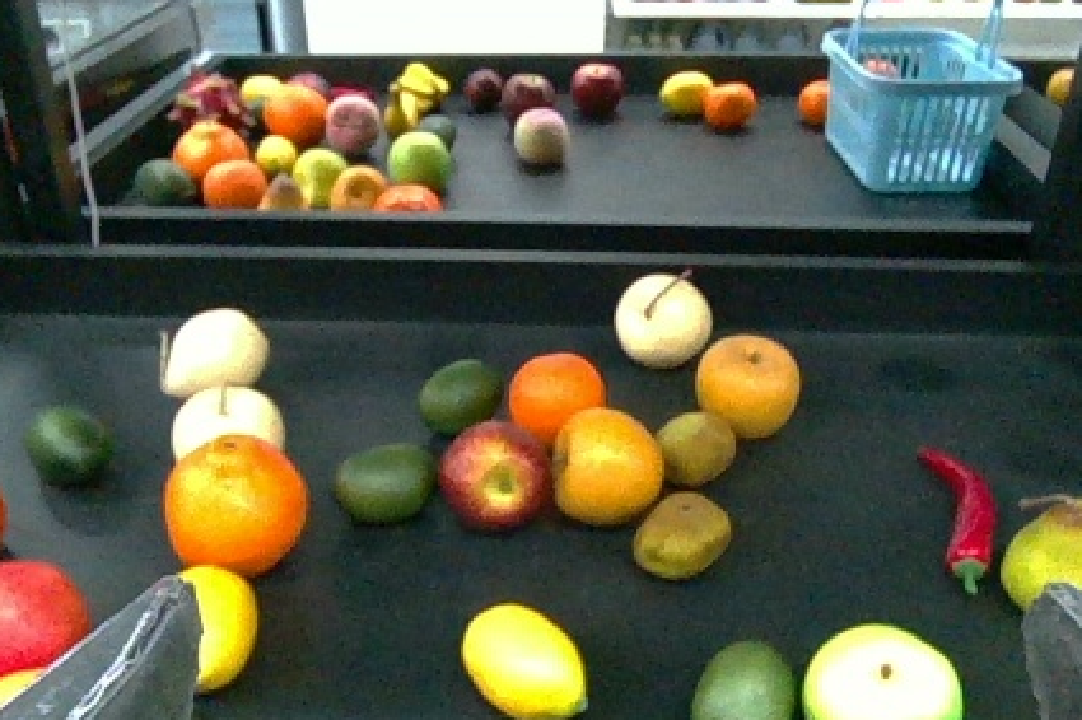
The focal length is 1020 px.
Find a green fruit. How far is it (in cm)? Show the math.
Location: (744, 695)
Edges: (694, 701), (795, 707)
Size in the image = √((795 − 694)² + (707 − 701)²) = 101 px
Real size ≈ 5.7 cm
Distance from the camera = focal length × real size ÷ size in the image = 1020 × 5.7 ÷ 101 = 57.6 cm
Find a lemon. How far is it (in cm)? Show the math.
Location: (525, 665)
Edges: (477, 688), (571, 641)
Size in the image = √((571 − 477)² + (688 − 641)²) = 105 px
Real size ≈ 6.3 cm
Distance from the camera = focal length × real size ÷ size in the image = 1020 × 6.3 ÷ 105 = 61.2 cm
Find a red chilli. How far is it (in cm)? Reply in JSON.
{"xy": [971, 543], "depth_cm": 71.4}
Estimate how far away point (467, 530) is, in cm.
75.8
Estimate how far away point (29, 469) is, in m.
0.828
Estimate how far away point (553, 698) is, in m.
0.589
